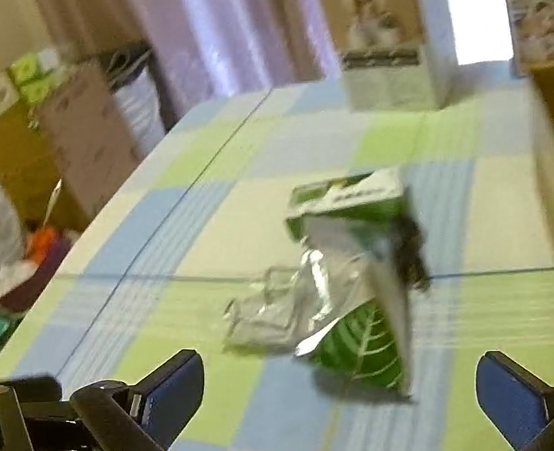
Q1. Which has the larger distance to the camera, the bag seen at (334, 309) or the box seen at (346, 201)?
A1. The box.

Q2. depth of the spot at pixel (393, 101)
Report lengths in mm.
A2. 642mm.

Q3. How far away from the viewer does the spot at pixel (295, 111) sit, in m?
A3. 0.745m.

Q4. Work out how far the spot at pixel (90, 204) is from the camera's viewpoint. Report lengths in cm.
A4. 133.2cm.

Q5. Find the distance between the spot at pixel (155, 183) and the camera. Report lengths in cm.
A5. 71.2cm.

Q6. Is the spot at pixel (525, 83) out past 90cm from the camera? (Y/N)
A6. N.

